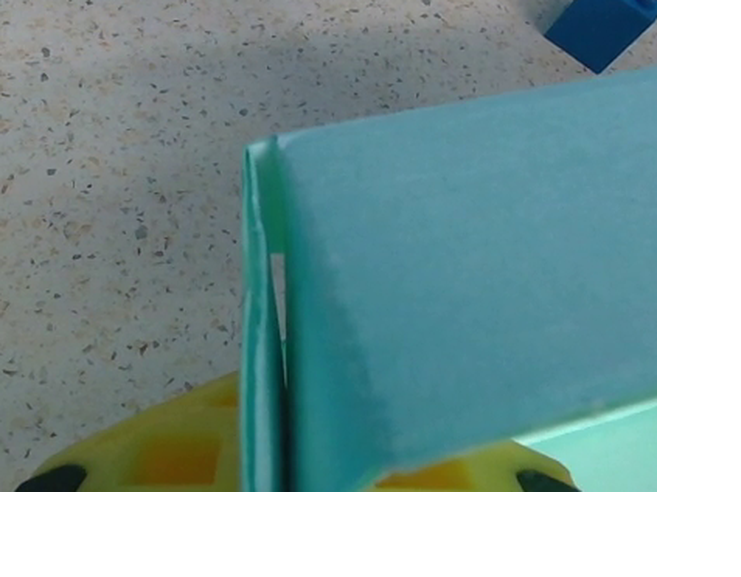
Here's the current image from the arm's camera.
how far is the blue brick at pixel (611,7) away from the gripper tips approximately 9.5 inches
